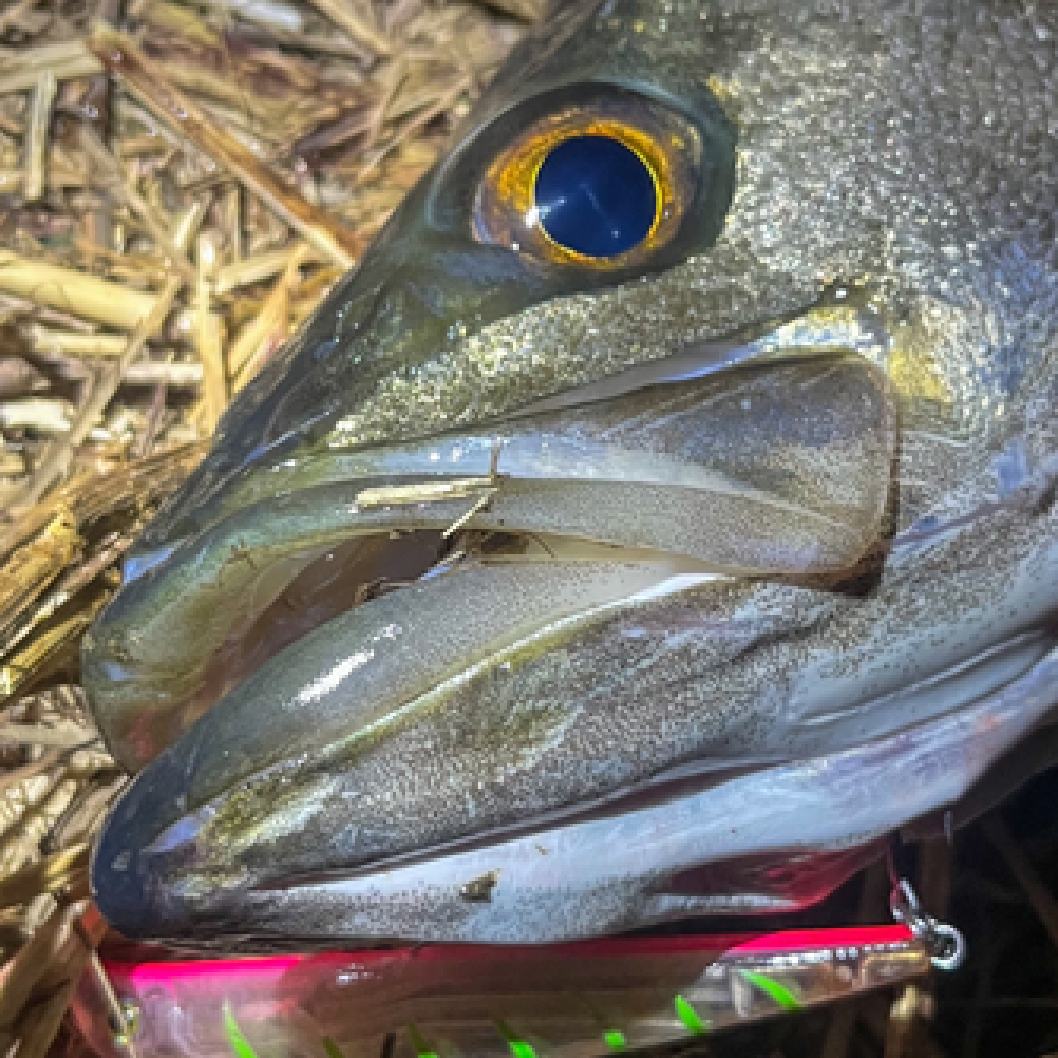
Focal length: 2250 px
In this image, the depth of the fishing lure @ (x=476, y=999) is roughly 28.4 cm.
